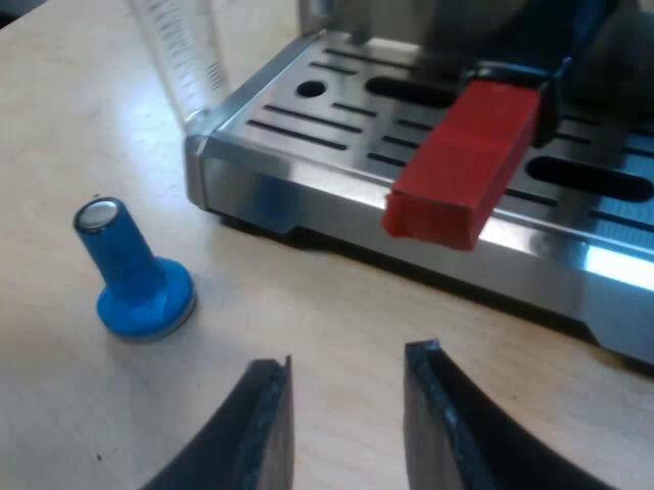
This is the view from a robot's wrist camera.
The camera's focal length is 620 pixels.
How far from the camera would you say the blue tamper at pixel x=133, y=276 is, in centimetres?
31.2 cm.

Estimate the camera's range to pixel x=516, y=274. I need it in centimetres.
27.6 cm.

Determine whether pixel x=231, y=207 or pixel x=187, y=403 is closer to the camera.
Pixel x=187, y=403.

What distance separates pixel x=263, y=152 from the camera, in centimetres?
33.3 cm.

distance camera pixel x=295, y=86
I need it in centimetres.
37.2 cm.

